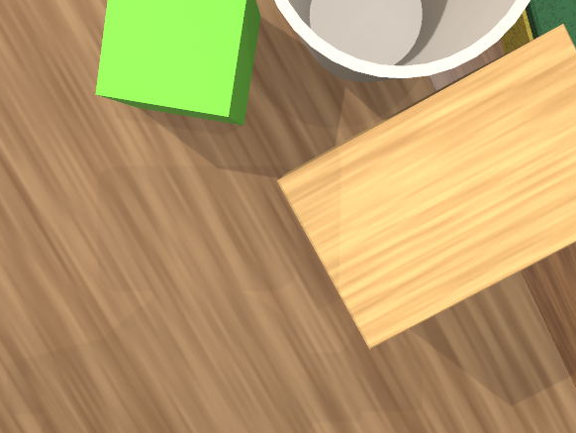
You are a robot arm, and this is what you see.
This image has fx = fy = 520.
[request] The block at (179,43) closer than 3.2 in to the lens?
[reply] no
[request] The point at (360,208) is it farther from camera than the cup at (399,17)?
[reply] no
[request] I'm trying to tell which is farther from the camera, the point at (566,202) or the point at (30,114).
[reply] the point at (30,114)
[request] Tell me the distance between the camera and the point at (277,105).
[reply] about 8.3 in
[request] Is the point at (386,0) more than 10 in from where the picture was taken?
[reply] no
[request] Report the depth value at the point at (134,124).
[reply] about 8.4 in
[request] From this vantage point, how far off is the point at (135,389)?
[reply] about 8.9 in
[request] How far is the block at (179,43) to the point at (135,389)?
[reply] about 5.7 in
